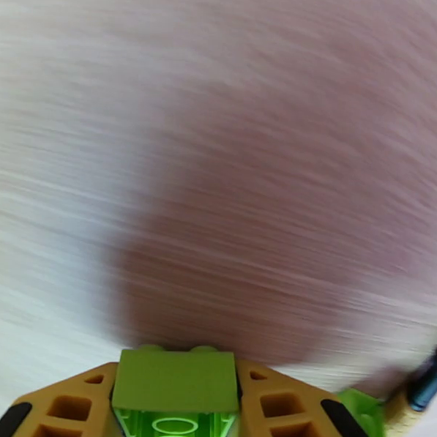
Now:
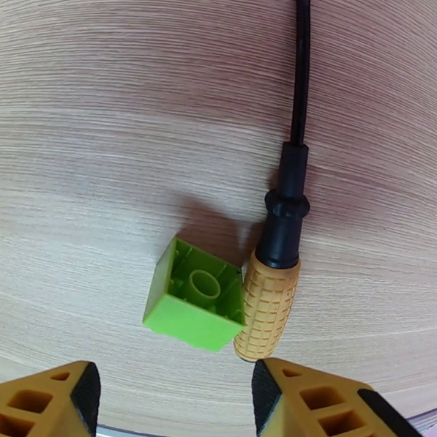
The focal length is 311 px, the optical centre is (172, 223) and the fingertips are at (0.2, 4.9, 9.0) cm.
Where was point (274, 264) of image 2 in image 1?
[417, 408]
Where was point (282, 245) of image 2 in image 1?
[429, 396]
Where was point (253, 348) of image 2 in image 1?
out of view
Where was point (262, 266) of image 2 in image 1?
[409, 409]
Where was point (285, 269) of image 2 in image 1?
[420, 412]
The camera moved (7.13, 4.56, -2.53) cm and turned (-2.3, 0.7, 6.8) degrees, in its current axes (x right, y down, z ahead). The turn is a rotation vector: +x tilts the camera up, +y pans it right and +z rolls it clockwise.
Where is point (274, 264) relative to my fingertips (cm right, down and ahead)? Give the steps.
In image 1: (417, 408)
Lens distortion: too large to triangulate
Depth ≈ 10.1 cm
Right of the camera ≈ 3.5 cm
Down from the camera ≈ 1.4 cm
Offset = (right, down, depth) − fingertips = (3.5, 1.4, 10.1) − (0.2, 4.9, 9.0) = (3.3, -3.5, 1.1) cm
Between the fingers? no
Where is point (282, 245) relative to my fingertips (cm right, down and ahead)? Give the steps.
In image 1: (429, 396)
Lens distortion: too large to triangulate
Depth ≈ 9.8 cm
Right of the camera = (x − centre x) × depth ÷ focal length = (282 − 172) × 9.8 ÷ 311 = 3.5 cm
Down from the camera = (y − centre y) × depth ÷ focal length = (245 − 223) × 9.8 ÷ 311 = 0.7 cm
Offset = (right, down, depth) − fingertips = (3.5, 0.7, 9.8) − (0.2, 4.9, 9.0) = (3.3, -4.2, 0.8) cm
Between the fingers? no
